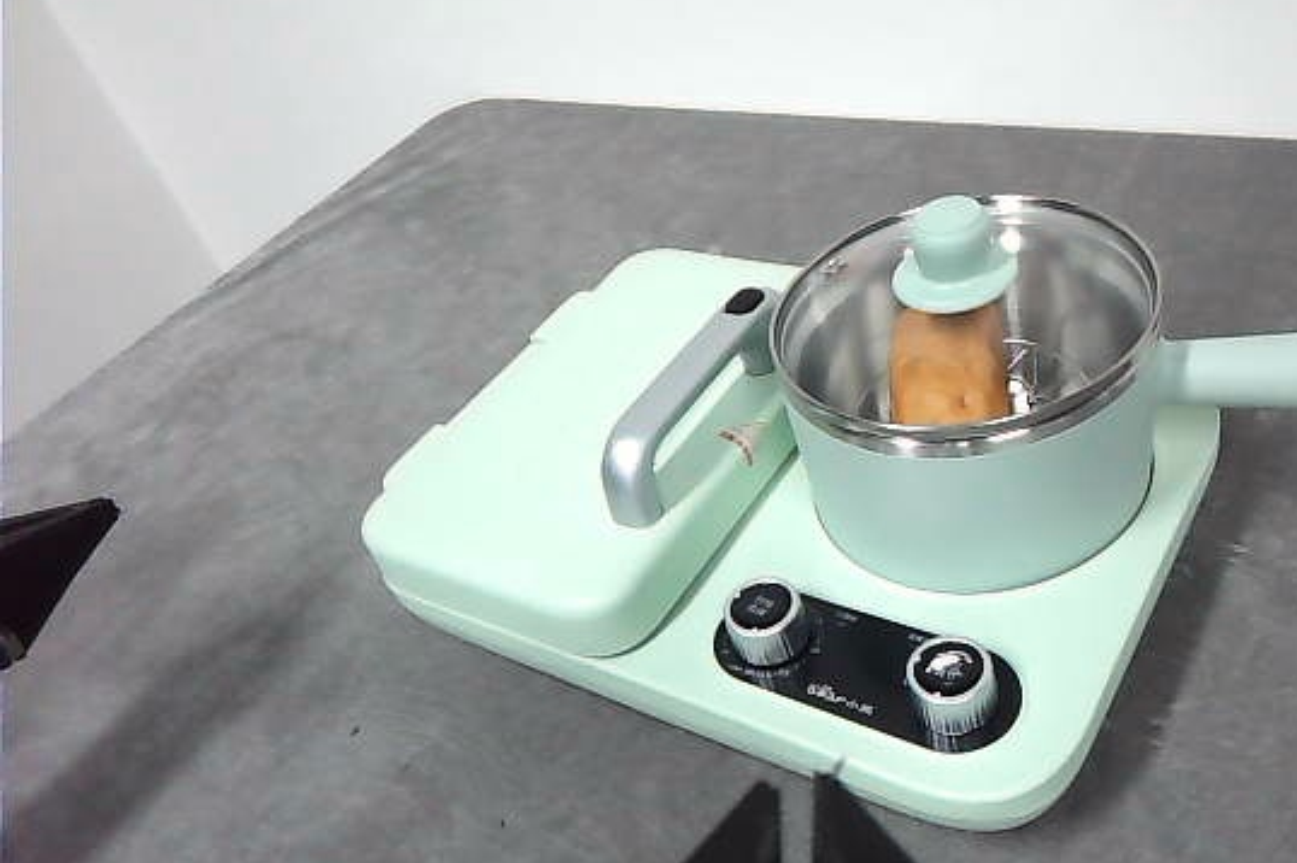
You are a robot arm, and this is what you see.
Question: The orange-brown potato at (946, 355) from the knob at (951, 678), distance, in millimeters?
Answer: 128mm

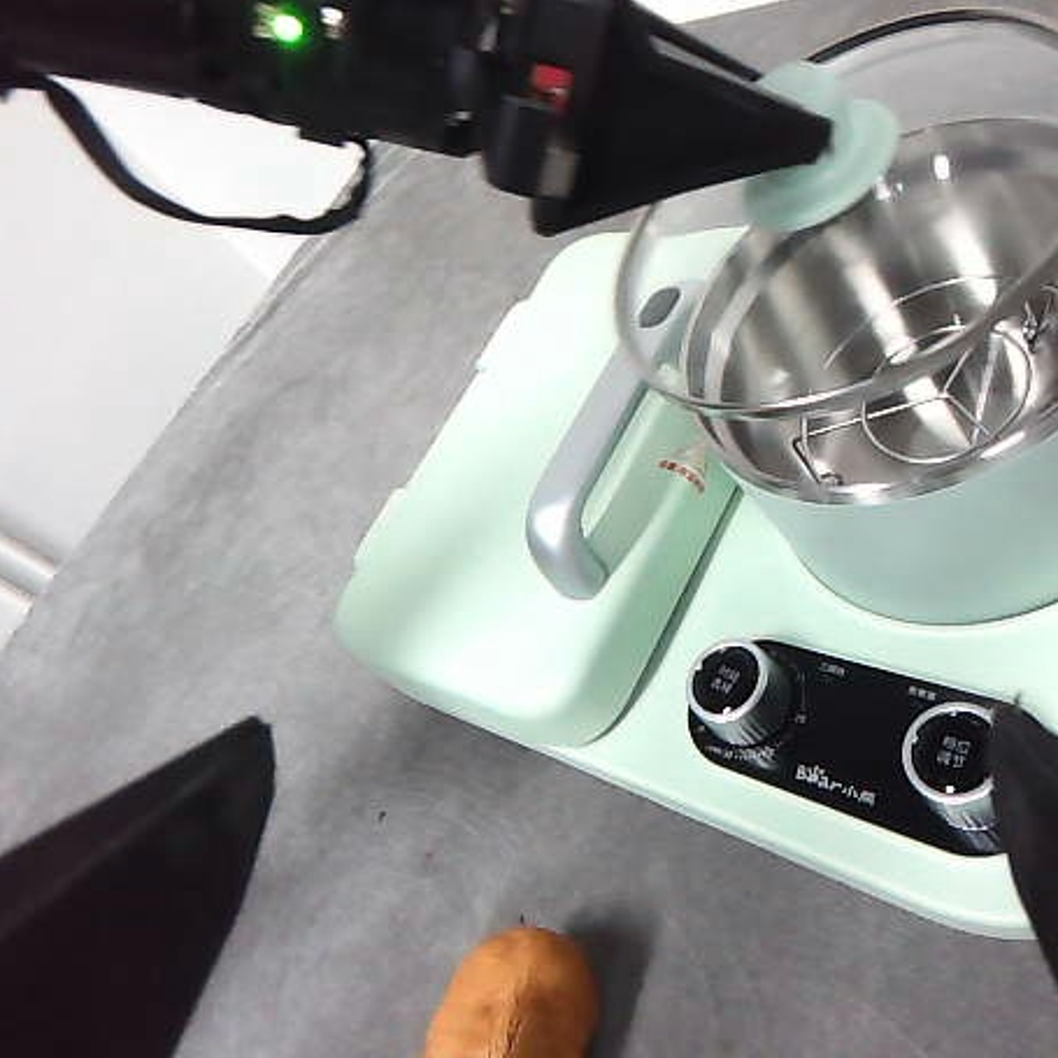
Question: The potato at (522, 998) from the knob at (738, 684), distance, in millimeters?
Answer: 138mm

